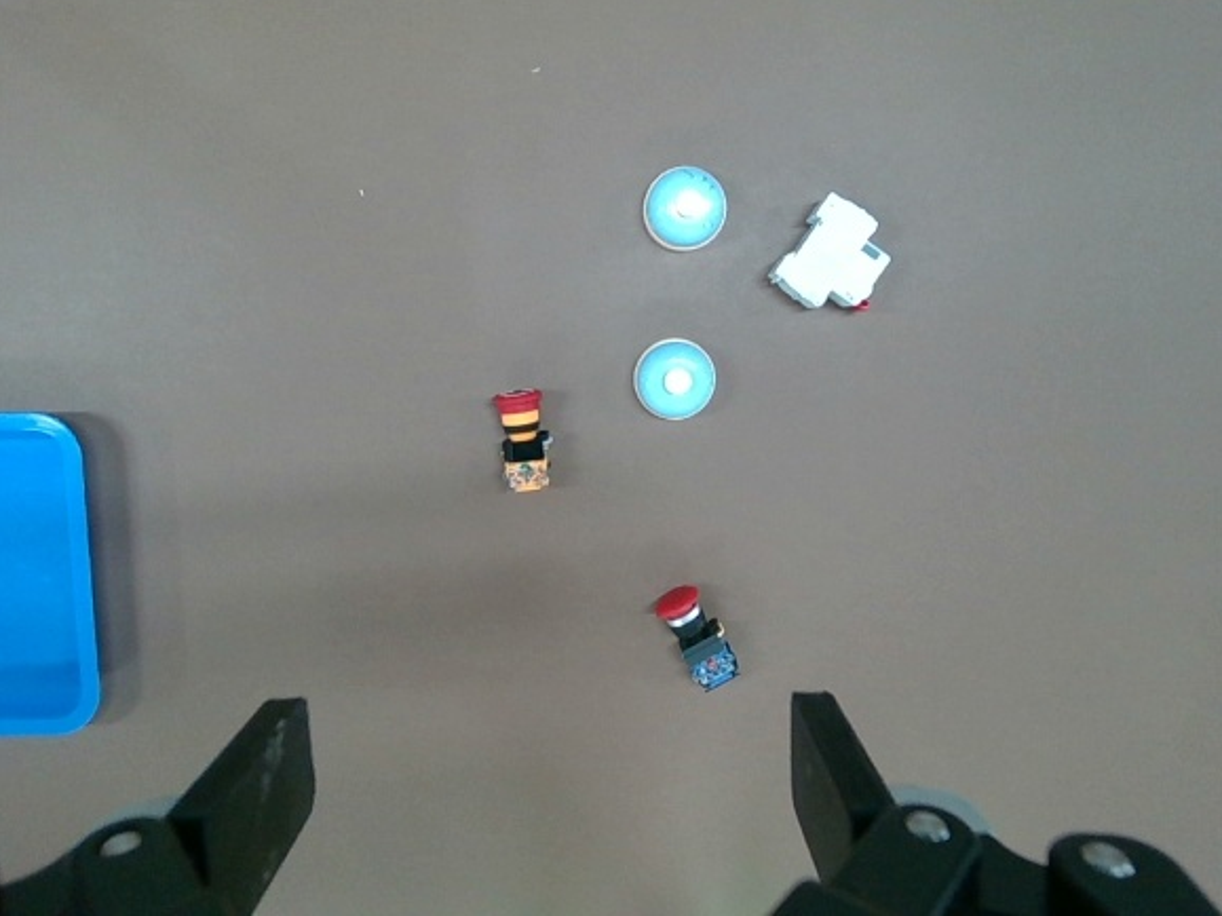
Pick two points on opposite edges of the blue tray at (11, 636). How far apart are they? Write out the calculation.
Actual size ~ 26.0 cm
Edge pixels: (11, 414), (11, 733)
Size in the image = 733 - 414 = 319 px
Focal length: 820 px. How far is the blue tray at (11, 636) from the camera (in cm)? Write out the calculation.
Depth = focal length * actual size / size in the image = 820 * 26.0 / 319 = 66.8 cm
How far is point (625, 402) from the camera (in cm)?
65.8
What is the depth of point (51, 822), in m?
0.701
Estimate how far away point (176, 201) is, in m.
0.651
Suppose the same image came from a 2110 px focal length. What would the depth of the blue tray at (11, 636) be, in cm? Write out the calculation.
Depth = focal length * actual size / size in the image = 2110 * 26.0 / 319 = 172.0 cm
